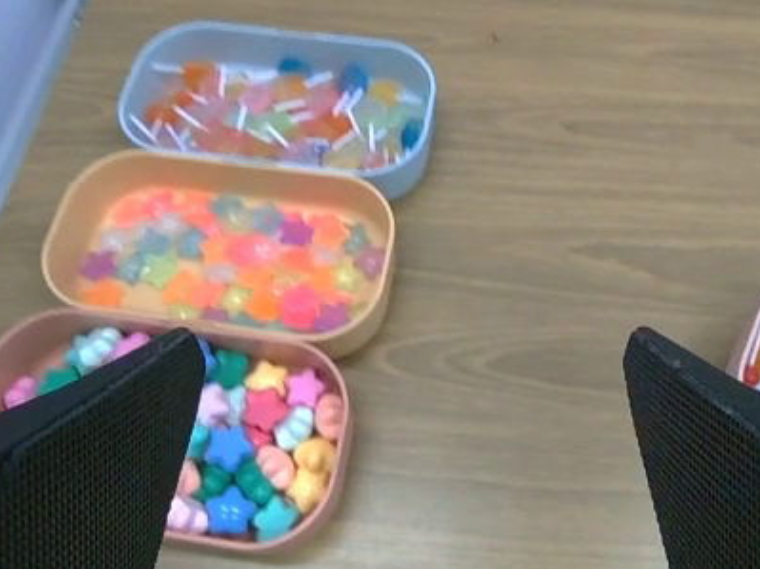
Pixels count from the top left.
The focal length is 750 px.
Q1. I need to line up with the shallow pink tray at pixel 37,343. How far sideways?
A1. 20.8 centimetres to the left

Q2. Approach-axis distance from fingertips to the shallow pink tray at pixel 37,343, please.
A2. Around 13.4 centimetres

